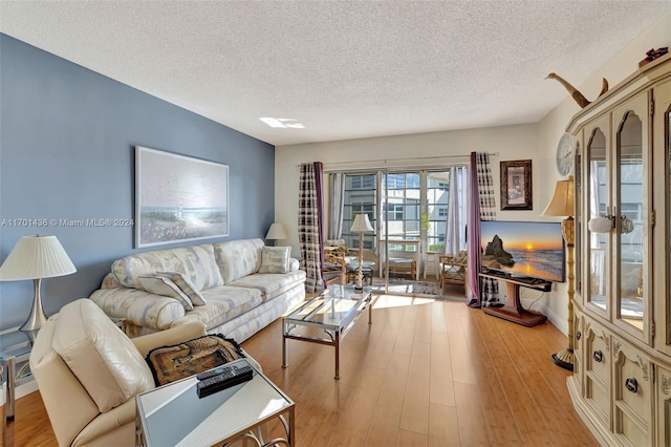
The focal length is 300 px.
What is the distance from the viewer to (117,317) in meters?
2.36

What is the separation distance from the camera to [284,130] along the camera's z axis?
435 cm

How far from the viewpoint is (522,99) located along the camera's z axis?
318 centimetres

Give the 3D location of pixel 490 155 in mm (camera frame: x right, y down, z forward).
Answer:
(2203, -963, 4203)

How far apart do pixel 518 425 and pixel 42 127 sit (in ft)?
12.9

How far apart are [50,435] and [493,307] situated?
4416mm

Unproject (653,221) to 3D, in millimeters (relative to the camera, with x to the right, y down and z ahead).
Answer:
(1434, -7, 1330)

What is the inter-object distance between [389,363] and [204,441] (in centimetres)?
185

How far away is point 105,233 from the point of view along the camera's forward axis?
271 centimetres

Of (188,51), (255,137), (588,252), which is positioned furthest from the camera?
(255,137)

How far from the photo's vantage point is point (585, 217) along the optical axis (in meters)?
1.88

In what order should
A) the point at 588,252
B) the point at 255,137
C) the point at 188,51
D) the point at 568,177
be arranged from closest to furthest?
the point at 588,252 < the point at 188,51 < the point at 568,177 < the point at 255,137

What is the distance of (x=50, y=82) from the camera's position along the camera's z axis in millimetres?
2293

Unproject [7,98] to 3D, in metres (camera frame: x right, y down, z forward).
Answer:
(-2.30, -0.88, 2.07)

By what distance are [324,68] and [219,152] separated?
2.25 m

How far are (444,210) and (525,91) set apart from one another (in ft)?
8.03

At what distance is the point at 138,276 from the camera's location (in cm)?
263

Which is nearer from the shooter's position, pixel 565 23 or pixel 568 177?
pixel 565 23

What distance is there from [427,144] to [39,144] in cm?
433

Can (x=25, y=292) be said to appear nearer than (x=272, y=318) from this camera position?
Yes

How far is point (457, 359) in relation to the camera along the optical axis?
2.66 meters

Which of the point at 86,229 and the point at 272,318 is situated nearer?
the point at 86,229

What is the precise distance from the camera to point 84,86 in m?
2.51
